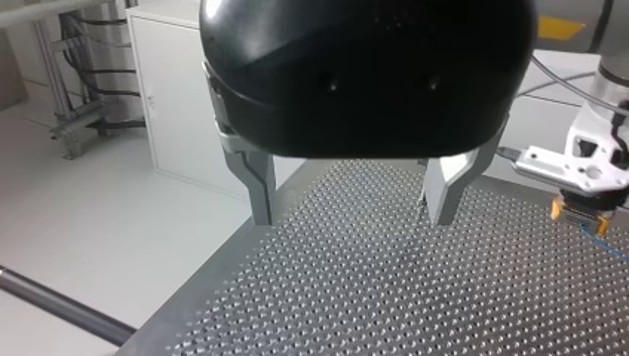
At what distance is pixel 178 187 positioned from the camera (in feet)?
6.574

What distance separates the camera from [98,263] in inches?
63.20

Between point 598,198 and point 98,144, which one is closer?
point 598,198

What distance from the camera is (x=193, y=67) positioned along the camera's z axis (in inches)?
65.38

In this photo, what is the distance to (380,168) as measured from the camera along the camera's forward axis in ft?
3.011

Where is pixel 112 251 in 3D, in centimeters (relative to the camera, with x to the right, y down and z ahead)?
(-76.0, 21.8, 165.8)

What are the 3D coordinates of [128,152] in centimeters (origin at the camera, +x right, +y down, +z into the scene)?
(-94.5, -19.8, 223.3)

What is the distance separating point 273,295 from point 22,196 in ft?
5.758

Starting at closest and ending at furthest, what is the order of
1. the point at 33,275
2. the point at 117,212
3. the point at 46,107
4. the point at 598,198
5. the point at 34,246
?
the point at 598,198 → the point at 33,275 → the point at 34,246 → the point at 117,212 → the point at 46,107

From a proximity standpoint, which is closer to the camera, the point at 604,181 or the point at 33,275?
the point at 604,181

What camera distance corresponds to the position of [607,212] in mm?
538

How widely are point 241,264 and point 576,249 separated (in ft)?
1.789

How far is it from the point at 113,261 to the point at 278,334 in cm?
125.4

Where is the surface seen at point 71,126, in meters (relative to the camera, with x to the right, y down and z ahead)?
(-1.148, -0.303, 2.099)

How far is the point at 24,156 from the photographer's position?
215.8 centimetres

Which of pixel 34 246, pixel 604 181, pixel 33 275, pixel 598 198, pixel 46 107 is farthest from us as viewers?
pixel 46 107

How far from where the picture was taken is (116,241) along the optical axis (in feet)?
5.610

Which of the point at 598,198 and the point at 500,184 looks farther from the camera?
the point at 500,184

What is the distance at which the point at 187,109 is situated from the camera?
1.782 meters

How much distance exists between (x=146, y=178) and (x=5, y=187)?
1.895 ft

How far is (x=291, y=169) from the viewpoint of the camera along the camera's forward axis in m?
1.732

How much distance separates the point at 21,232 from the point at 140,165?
0.581 meters

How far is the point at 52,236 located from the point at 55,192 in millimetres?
312
